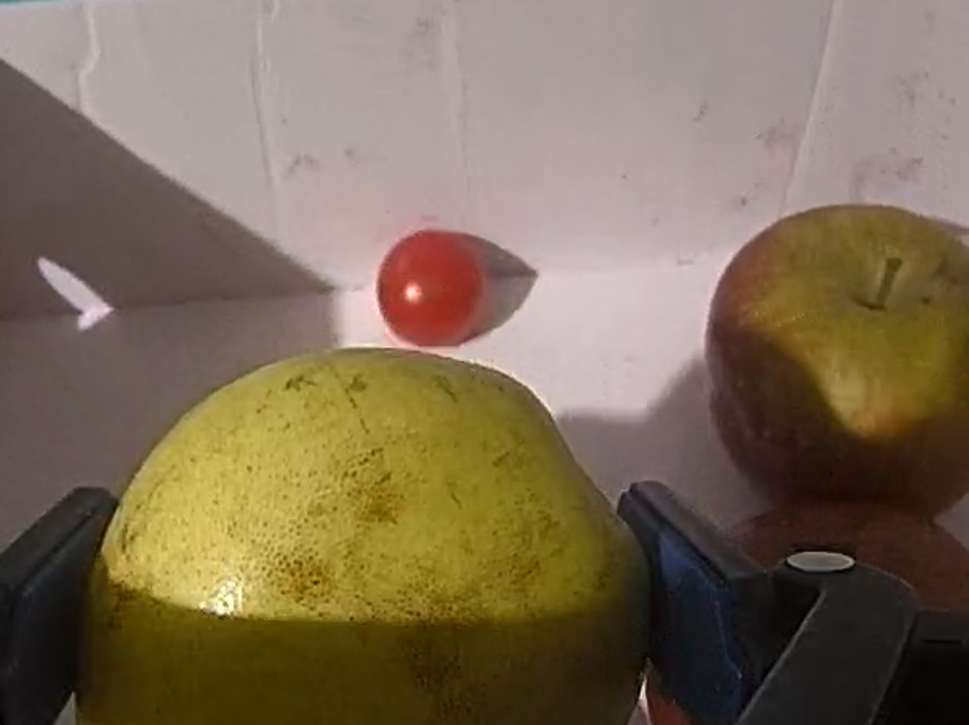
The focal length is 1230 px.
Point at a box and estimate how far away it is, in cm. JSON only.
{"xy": [54, 188], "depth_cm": 27.8}
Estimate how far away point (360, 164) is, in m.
0.281
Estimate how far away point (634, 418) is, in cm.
27.8
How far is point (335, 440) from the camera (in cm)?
11.5
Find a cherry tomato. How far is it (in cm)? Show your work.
Location: (427, 284)
Opposite edges: (376, 289), (486, 289)
Apparent size = 486 - 376 = 110 px
Real size ≈ 2.6 cm
Depth = focal length × real size / apparent size = 1230 × 2.6 / 110 = 29.1 cm
